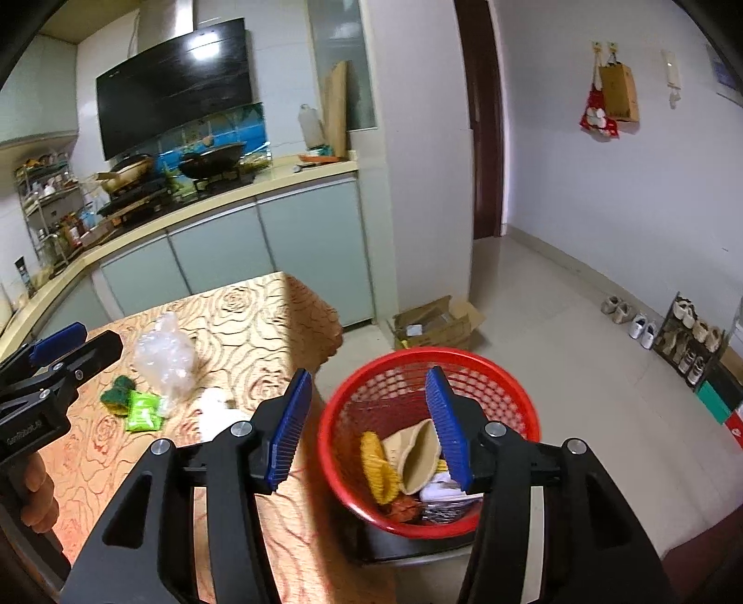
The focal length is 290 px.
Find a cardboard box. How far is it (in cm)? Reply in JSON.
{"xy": [447, 321], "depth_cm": 98.5}
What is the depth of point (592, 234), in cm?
136.3
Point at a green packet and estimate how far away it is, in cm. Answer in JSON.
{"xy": [143, 418], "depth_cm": 23.5}
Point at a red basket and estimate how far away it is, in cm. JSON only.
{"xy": [383, 397], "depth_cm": 32.5}
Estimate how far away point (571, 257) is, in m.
1.573
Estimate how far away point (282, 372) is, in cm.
30.4
